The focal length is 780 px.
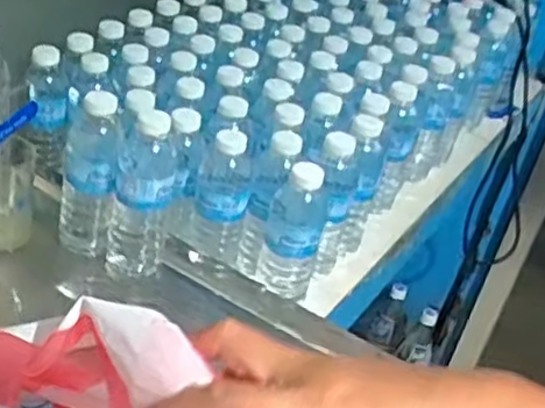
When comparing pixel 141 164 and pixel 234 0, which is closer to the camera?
pixel 141 164

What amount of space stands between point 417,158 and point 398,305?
73.6 cm

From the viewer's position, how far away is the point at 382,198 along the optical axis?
0.99m

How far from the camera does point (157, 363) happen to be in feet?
1.12

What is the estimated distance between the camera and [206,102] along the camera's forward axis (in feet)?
2.85

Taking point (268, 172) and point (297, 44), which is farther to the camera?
point (297, 44)

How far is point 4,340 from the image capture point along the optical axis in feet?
1.23

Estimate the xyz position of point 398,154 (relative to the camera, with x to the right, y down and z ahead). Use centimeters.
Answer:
(14.9, -6.0, 96.3)

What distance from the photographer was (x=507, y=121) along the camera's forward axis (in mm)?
1333

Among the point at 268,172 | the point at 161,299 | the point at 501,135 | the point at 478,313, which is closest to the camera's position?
the point at 161,299

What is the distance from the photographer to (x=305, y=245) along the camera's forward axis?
0.76m

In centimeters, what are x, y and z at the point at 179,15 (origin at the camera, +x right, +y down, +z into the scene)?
(-12.2, -24.9, 102.4)

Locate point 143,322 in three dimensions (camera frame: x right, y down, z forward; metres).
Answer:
(-0.058, 0.054, 0.352)

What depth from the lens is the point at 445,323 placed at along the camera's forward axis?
172.4cm

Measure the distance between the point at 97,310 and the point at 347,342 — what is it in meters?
0.43

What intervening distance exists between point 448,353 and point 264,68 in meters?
0.99

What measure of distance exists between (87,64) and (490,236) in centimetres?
99.4

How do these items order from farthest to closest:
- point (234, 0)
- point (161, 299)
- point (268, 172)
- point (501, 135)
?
point (501, 135), point (234, 0), point (268, 172), point (161, 299)

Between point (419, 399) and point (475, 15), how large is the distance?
0.98m

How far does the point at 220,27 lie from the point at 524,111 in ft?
1.99

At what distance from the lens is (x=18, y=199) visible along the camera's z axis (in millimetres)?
757

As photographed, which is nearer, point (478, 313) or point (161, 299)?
point (161, 299)

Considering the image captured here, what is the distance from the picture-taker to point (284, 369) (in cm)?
34.7
